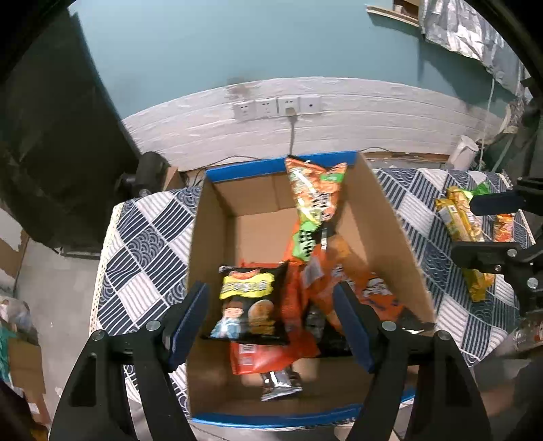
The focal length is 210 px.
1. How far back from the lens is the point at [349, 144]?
85.0 centimetres
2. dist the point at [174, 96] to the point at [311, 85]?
51.6 centimetres
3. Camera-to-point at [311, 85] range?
61.9 centimetres
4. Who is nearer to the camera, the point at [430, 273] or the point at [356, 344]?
The point at [356, 344]
